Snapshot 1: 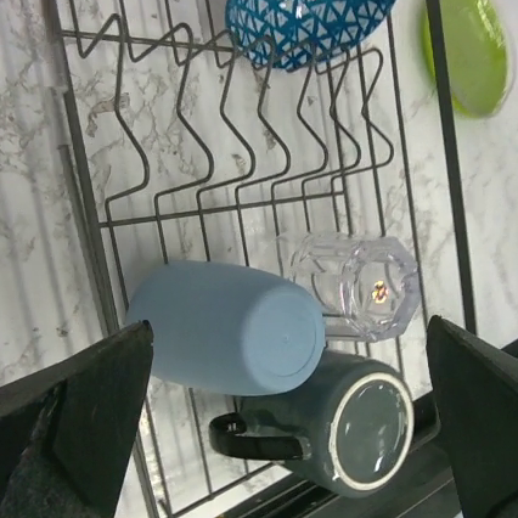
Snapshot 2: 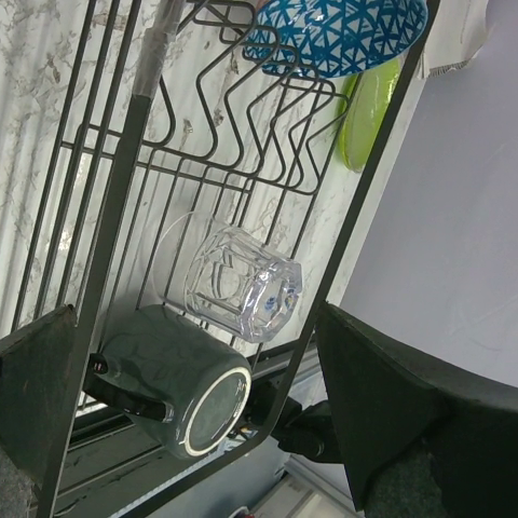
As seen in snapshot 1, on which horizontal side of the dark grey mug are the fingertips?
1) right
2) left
2) left
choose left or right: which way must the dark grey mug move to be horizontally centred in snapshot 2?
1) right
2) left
1) right
